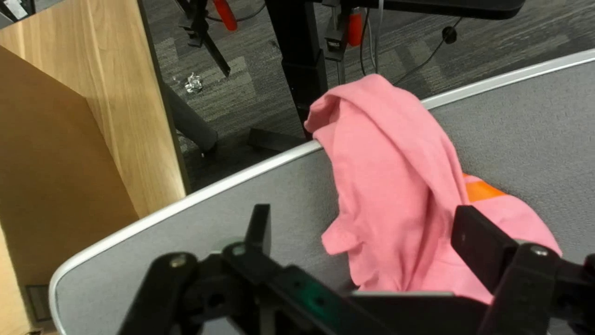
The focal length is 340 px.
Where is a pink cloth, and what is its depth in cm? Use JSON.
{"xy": [383, 138], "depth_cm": 18.6}
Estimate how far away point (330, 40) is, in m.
0.432
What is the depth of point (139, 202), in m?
0.608
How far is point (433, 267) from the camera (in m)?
0.184
